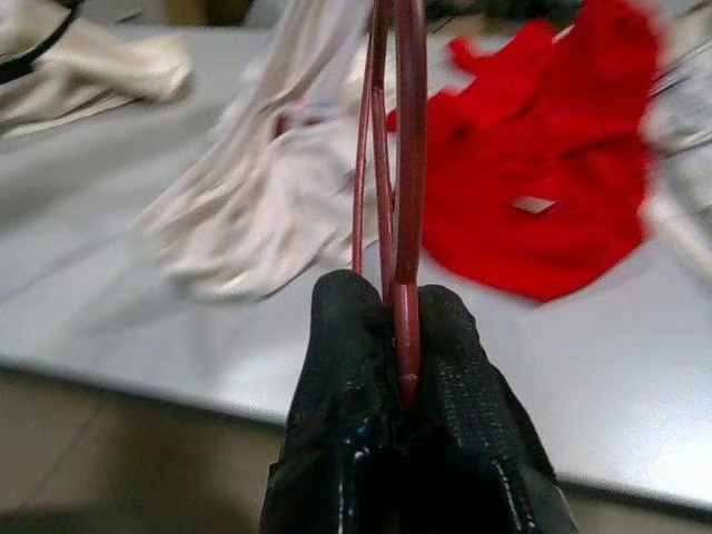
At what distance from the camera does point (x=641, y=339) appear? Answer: I'd estimate 9.3 inches.
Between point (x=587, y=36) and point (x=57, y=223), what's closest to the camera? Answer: That's point (x=57, y=223).
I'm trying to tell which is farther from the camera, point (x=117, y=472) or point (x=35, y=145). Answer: I'd go with point (x=117, y=472).
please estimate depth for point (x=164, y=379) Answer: Approximately 8.8 inches.
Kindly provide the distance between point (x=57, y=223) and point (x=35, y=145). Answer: approx 6.4 inches
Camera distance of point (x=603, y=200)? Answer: Looks like 12.1 inches.
